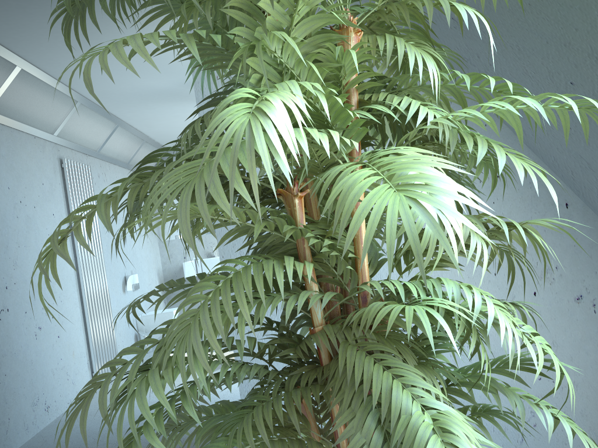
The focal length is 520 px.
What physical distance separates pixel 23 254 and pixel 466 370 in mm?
1773

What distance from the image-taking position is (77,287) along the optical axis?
80.7 inches

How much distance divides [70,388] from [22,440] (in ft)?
0.92

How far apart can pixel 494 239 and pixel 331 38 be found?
47 centimetres

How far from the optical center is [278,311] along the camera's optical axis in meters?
2.04

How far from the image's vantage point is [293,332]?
1057 mm

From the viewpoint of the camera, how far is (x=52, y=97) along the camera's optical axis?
6.75ft

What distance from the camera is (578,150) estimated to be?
5.85 feet

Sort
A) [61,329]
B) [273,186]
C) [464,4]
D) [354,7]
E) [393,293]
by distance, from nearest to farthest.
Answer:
[273,186] < [393,293] < [464,4] < [354,7] < [61,329]

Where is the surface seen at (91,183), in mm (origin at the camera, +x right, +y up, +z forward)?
(-823, 161, 2054)

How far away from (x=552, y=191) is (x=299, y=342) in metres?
0.53

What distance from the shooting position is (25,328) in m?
2.05

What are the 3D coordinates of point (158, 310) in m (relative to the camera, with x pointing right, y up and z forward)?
(-0.56, -0.34, 2.05)

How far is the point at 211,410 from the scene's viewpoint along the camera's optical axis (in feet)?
3.34

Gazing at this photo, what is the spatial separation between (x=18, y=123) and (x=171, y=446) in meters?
1.49

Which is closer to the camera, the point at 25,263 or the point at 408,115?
the point at 408,115

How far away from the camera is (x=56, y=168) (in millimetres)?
2053

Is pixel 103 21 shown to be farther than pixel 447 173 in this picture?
Yes

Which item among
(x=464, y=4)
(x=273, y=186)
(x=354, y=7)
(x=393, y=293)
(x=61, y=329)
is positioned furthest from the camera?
(x=61, y=329)

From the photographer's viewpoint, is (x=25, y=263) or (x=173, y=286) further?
(x=25, y=263)

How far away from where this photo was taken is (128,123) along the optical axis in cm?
206

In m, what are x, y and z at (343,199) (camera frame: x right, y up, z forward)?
(0.05, 0.03, 0.58)

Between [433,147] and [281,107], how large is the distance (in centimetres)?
53
